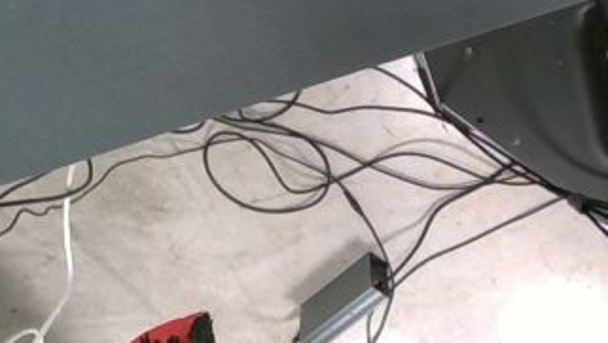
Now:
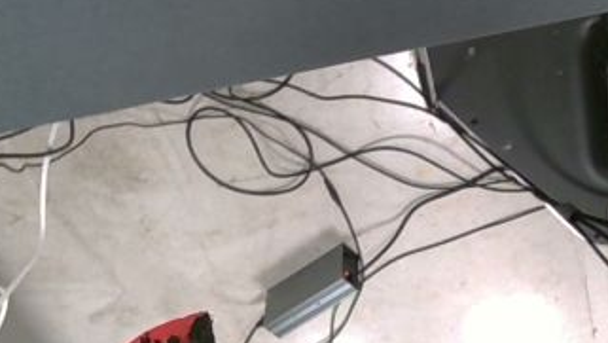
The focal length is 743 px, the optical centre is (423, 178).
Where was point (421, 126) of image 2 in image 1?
[433, 128]
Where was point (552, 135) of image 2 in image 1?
[559, 126]
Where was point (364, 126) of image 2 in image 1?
[377, 134]
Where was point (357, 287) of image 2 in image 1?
[387, 294]
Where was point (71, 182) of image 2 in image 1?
[98, 219]
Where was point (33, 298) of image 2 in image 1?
[74, 335]
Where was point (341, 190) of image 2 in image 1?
[362, 200]
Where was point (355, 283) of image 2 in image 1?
[385, 290]
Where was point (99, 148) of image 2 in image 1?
[121, 183]
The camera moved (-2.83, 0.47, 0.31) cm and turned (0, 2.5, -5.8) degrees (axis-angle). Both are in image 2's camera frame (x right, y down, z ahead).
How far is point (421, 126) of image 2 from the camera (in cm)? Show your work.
Match in image 1: (433, 128)
Lens distortion: small
Without the rotation = (433, 128) rotated by (0, -2.5, 5.8) degrees = (406, 128)
Shift in x = 406 - 421 = -15 px
Pixels from centre = 406 - 423 = -17 px
Depth = (focal length × move right - pixels from centre × move ahead) / shift = (743 × (-2.83) - (-17) × 0.31) / (-15) = (-2102.69 - (-5.27)) / (-15) = -2097.42 / (-15) = 139.8 cm
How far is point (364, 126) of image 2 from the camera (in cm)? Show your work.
Match in image 1: (377, 134)
Lens distortion: small
Without the rotation = (377, 134) rotated by (0, -2.5, 5.8) degrees = (349, 128)
Shift in x = 349 - 364 = -15 px
Pixels from centre = 349 - 423 = -74 px
Depth = (focal length × move right - pixels from centre × move ahead) / shift = (743 × (-2.83) - (-74) × 0.31) / (-15) = (-2102.69 - (-22.94)) / (-15) = -2079.75 / (-15) = 138.7 cm
